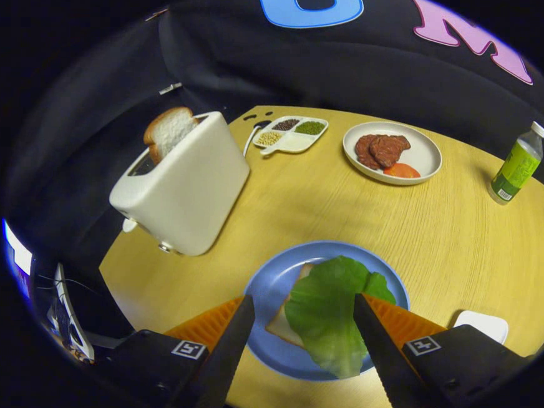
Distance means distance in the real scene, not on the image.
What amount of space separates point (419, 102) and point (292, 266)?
1.776 ft

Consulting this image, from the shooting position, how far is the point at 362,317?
0.103m

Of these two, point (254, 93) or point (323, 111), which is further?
point (254, 93)

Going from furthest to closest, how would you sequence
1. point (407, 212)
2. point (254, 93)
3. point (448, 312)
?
point (254, 93), point (407, 212), point (448, 312)

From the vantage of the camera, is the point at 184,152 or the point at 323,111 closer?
the point at 184,152

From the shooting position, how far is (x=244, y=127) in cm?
57.1

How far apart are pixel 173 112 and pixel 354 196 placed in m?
0.314

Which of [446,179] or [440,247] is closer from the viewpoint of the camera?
[440,247]

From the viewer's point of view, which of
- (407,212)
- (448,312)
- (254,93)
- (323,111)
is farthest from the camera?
(254,93)

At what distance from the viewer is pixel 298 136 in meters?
0.435

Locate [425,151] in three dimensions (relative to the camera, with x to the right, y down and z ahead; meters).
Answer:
(0.308, -0.136, 0.324)

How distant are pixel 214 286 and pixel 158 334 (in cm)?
20.3

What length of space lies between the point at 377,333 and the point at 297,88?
697 millimetres

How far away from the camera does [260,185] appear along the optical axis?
0.375 metres

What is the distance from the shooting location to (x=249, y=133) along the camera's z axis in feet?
1.744

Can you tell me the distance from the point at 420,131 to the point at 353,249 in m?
0.432

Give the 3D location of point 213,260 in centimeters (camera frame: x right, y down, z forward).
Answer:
(-9.2, 9.5, 29.1)

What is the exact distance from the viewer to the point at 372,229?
260 millimetres

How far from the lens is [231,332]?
89mm

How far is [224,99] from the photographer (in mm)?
744

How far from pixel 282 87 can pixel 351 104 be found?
24.1cm

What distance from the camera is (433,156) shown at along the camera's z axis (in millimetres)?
303

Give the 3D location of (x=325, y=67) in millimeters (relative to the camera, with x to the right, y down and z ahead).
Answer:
(124, -446, 435)
